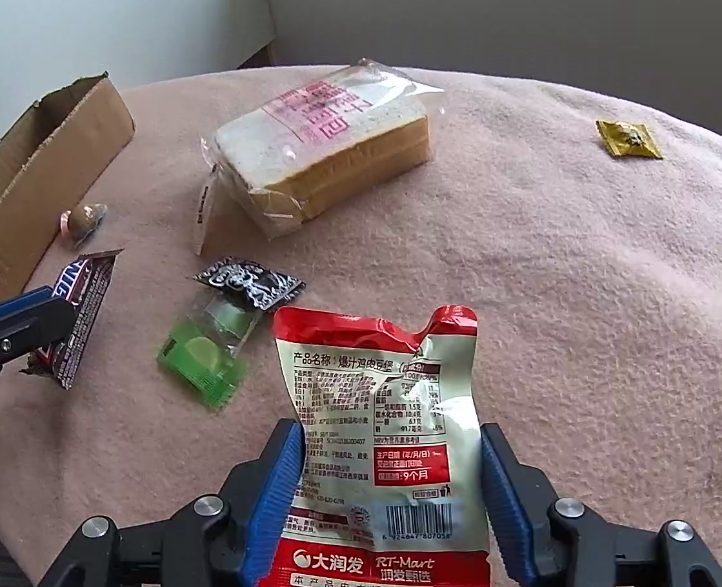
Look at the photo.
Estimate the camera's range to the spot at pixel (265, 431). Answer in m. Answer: approximately 0.144 meters
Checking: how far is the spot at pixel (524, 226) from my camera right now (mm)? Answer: approximately 176 millimeters
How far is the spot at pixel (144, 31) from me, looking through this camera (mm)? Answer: approximately 398 millimeters
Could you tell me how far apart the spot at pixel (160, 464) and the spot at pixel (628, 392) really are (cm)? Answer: approximately 19.5 centimeters
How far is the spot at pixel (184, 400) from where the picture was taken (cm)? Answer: approximately 15.5 centimeters
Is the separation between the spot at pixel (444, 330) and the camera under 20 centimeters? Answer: yes
